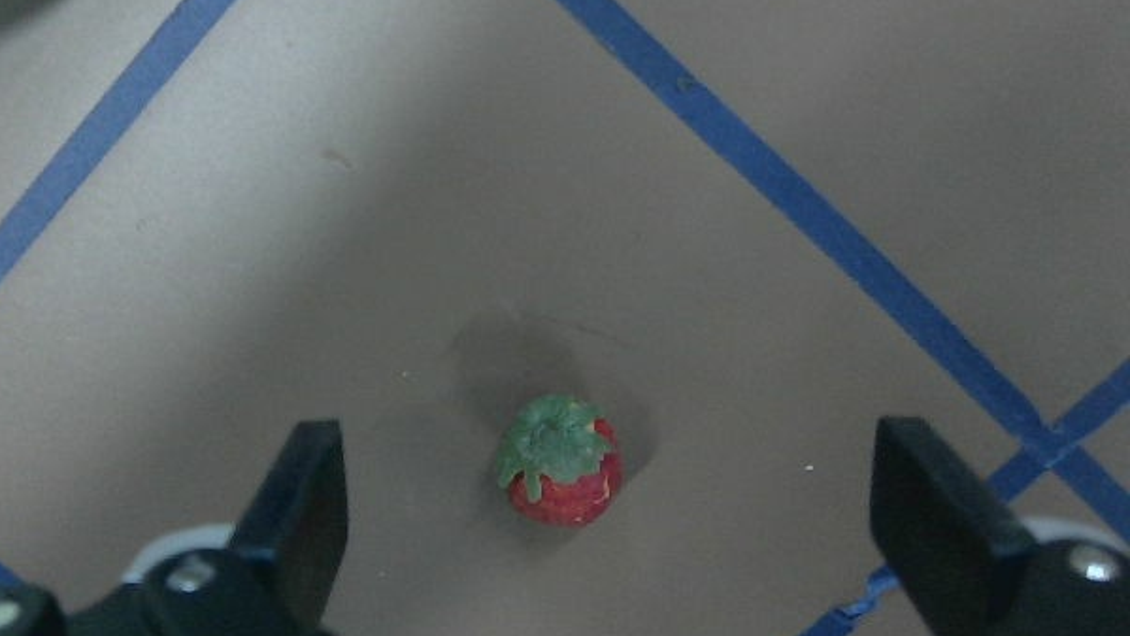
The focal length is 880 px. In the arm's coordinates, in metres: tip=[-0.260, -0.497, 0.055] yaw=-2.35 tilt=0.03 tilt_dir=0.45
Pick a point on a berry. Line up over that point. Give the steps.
Berry: pixel (559, 463)
Spot straight below the gripper: (600, 323)
Offset right in the image ≈ -0.010 m
Offset up in the image ≈ -0.031 m
Image right, in the arm's axes = (cos(yaw), sin(yaw)) = (cos(-2.35), sin(-2.35)) = (-0.703, -0.711)
Image up, in the arm's axes = (-sin(yaw), cos(yaw)) = (0.711, -0.703)
Move = offset right × image right + offset up × image up = -0.010 × (-0.703, -0.711) + (-0.031) × (0.711, -0.703) = (-0.015, 0.029) m
Goal = tip + move = (-0.260, -0.497) + (-0.015, 0.029) = (-0.275, -0.468) m
Length of the move = √((-0.015)² + 0.029²) = 0.033 m
Lined up before moving (within 0.02 m)? 0.033 ≥ 0.02, so no
